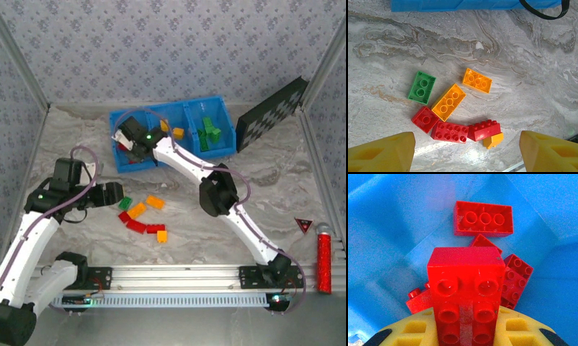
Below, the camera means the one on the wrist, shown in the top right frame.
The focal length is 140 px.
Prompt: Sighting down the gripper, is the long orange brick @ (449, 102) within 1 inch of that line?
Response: Nope.

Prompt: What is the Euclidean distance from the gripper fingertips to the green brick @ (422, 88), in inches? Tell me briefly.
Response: Something like 6.3 inches.

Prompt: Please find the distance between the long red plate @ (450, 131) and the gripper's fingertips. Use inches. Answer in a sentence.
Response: That's about 6.5 inches.

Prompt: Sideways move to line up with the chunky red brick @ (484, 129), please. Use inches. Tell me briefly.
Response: 1.3 inches right or so.

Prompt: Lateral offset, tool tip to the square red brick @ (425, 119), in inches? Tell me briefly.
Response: Best guess: 2.6 inches left.

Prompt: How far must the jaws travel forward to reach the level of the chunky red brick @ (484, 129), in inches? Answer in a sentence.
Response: That'd be 5.4 inches.

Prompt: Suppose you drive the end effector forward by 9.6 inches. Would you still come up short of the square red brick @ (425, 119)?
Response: Nope.

